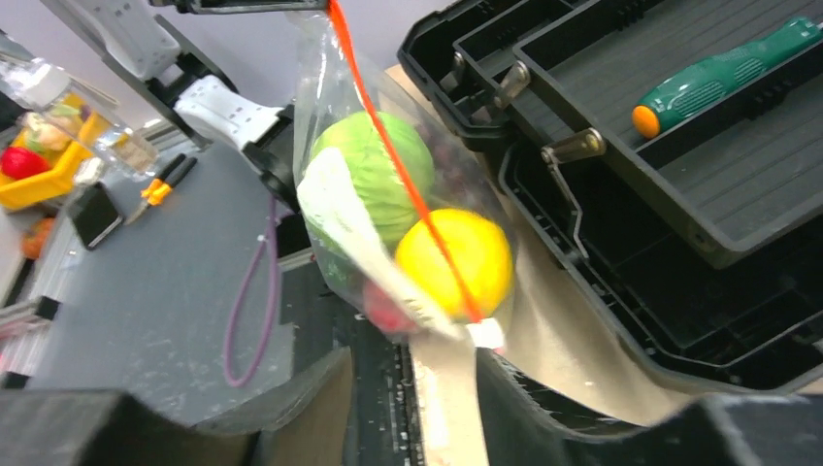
The straight-line distance between the gripper tips and the bag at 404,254 is 10 cm.
Depth-wise, along the approach, the yellow lemon lies in front of the fingers by 10 cm.
Along where the gripper points, the separation between its tips and the green-handled screwdriver is 10 cm.
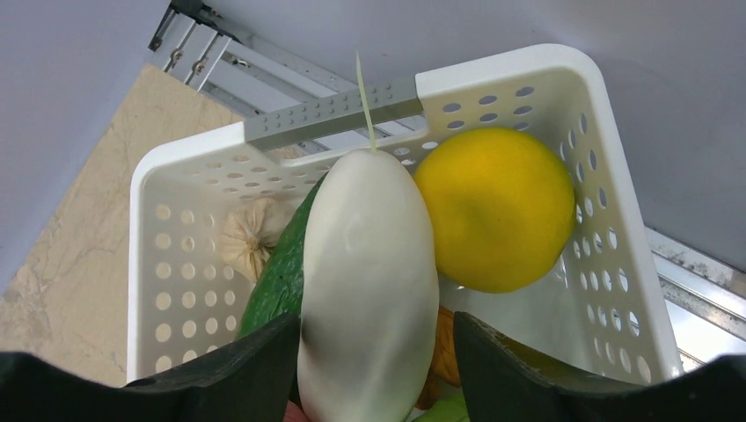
The straight-line distance between the gripper tips and the white radish is 1 cm.
Depth-wise, along the approach, the lemon lies in front of the fingers by 4 cm.
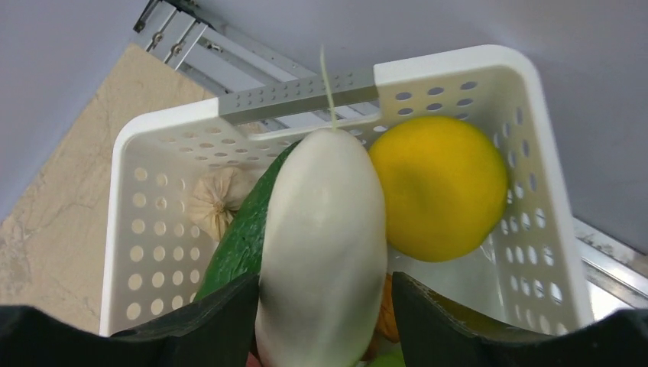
The straight-line distance between the gripper tips and the white radish is 3 cm.
Depth-wise, along the approach, the lemon at 437,160 lies in front of the fingers by 3 cm.
